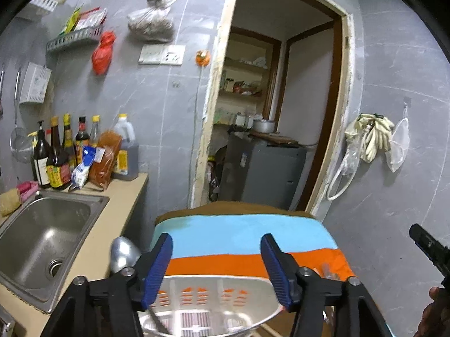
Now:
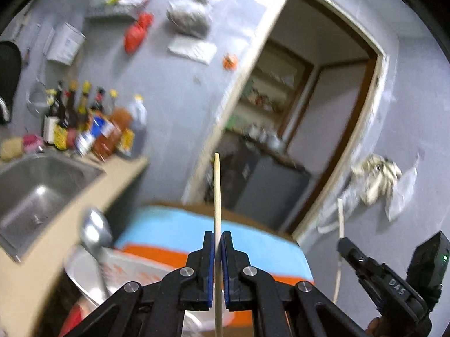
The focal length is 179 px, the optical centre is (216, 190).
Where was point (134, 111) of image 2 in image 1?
[120, 130]
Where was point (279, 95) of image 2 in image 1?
[254, 77]
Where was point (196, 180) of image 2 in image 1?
[199, 182]
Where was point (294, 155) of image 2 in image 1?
[284, 132]
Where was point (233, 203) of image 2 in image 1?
[239, 194]
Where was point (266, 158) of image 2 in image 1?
[259, 142]
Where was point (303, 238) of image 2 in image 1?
[316, 210]
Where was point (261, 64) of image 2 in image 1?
[229, 53]
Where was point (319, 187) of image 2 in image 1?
[318, 157]
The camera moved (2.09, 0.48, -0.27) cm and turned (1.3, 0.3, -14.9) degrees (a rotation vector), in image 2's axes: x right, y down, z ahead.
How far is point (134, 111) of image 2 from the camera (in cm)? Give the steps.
Same point in image 1: (120, 130)
Lens distortion: too large to triangulate
Depth by eye ≈ 56.5 cm
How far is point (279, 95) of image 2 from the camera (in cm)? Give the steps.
Same point in image 1: (254, 77)
Lens distortion: too large to triangulate
Depth by eye ≈ 182.1 cm
